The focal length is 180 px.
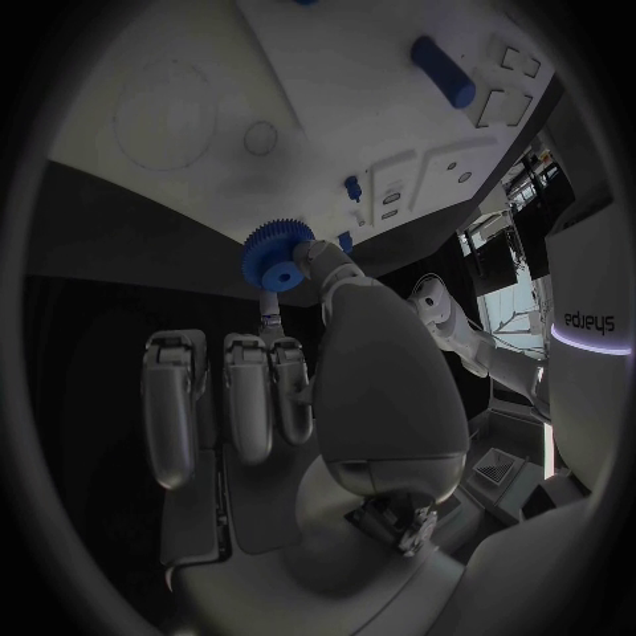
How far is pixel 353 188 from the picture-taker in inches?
6.12

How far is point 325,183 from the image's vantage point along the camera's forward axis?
0.154 meters

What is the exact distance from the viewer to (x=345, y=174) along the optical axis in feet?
0.489

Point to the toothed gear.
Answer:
(274, 253)

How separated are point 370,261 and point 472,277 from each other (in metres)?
1.382

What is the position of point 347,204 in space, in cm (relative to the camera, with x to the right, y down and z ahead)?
(4.1, -10.9, 19.7)

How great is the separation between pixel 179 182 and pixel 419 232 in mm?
435

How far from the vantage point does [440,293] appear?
0.990 ft

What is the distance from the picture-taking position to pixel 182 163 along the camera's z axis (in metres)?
0.081

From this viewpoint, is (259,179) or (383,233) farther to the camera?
(383,233)

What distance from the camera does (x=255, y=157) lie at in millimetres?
104

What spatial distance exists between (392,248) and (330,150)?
34.5cm

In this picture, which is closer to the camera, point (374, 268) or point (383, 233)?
point (383, 233)

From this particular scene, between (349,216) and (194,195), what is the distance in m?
0.184

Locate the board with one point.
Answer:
(345, 81)

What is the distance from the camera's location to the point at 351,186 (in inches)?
6.13

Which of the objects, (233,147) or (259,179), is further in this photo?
(259,179)

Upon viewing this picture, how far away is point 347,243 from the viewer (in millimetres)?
258

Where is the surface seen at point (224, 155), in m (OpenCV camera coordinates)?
(-0.061, -0.088, 0.093)
